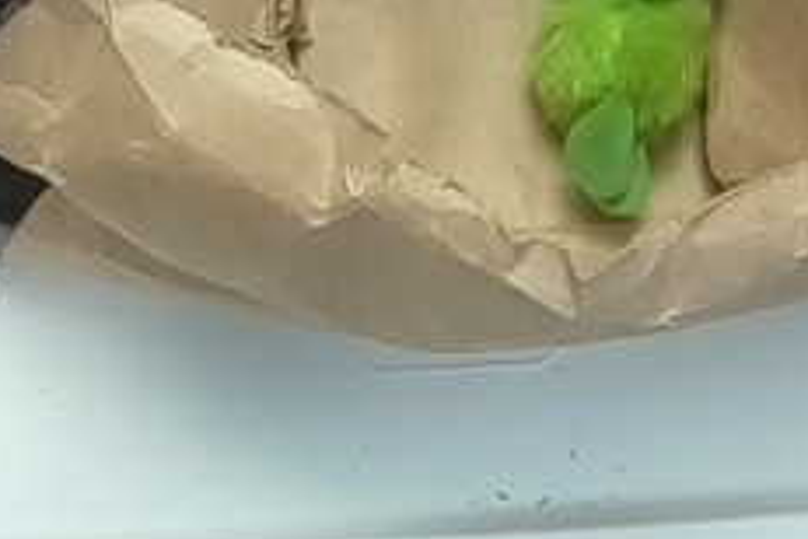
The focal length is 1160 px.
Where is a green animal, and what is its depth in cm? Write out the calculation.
Pixel: (627, 26)
Edges: (544, 25), (705, 58)
Span in pixels = sqrt((705 - 544)^2 + (58 - 25)^2) = 164 px
Physical span ≈ 3.6 cm
Depth = focal length * physical span / span in pixels = 1160 * 3.6 / 164 = 25.5 cm
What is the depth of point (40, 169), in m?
0.18
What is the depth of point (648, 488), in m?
0.28
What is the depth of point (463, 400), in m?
0.28
